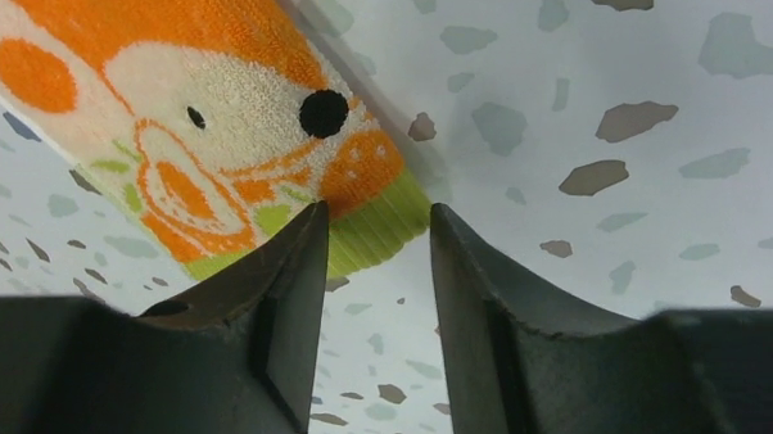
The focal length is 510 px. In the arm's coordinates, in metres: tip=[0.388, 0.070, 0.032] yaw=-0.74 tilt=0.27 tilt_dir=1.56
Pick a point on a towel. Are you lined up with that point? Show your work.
Towel: at (117, 23)
Spot straight below the gripper: (384, 189)
Error right in the picture ≈ -0.080 m
Error up in the picture ≈ 0.046 m
Picture right, in the arm's axes = (cos(yaw), sin(yaw)) = (cos(-0.74), sin(-0.74)) = (0.738, -0.674)
Picture up, in the arm's axes = (-sin(yaw), cos(yaw)) = (0.674, 0.738)
Move = error right × picture right + error up × picture up = -0.080 × (0.738, -0.674) + 0.046 × (0.674, 0.738) = (-0.028, 0.088) m
New position = tip + move = (0.388, 0.070) + (-0.028, 0.088) = (0.360, 0.158) m
Length of the move = √((-0.028)² + 0.088²) = 0.092 m
Lined up (within 0.02 m)? 0.092 ≥ 0.02, so no
